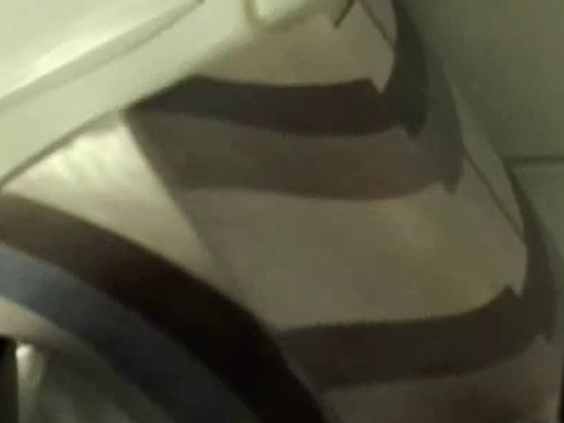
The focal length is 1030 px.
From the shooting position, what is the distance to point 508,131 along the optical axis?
0.259 meters

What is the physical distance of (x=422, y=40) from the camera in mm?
235

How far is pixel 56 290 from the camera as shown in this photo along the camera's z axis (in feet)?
0.459

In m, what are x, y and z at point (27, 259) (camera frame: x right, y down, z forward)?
(-0.035, 0.007, 0.139)

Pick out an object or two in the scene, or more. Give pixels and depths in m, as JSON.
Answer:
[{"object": "white spoon", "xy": [41, 77], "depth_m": 0.254}]

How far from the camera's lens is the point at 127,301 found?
0.140 m

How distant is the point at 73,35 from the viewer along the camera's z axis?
250 millimetres

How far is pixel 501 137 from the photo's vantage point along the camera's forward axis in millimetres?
259

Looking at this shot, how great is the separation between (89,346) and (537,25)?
141 mm

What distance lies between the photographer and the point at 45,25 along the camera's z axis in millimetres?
249

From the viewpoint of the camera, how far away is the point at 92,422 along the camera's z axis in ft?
0.488

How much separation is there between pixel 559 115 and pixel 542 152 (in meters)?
0.011

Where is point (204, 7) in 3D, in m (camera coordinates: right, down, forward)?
(-0.018, -0.048, 0.242)
